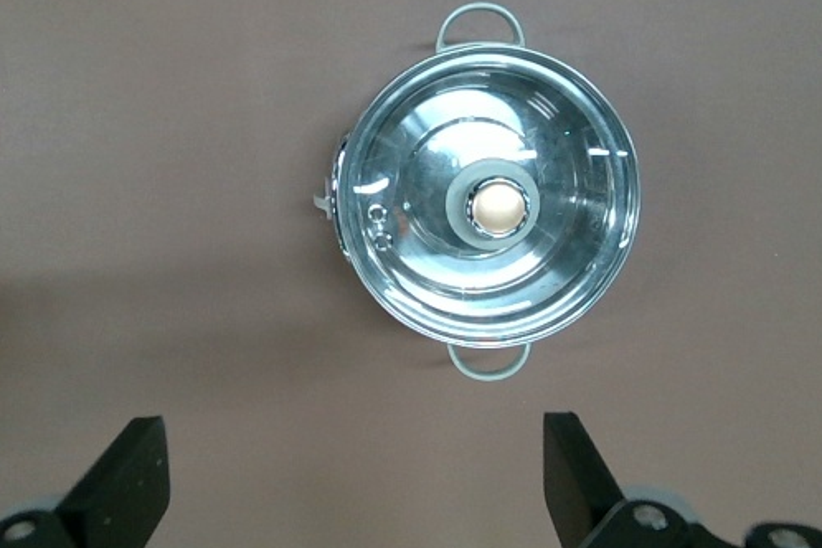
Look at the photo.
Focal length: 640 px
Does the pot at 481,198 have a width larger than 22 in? No
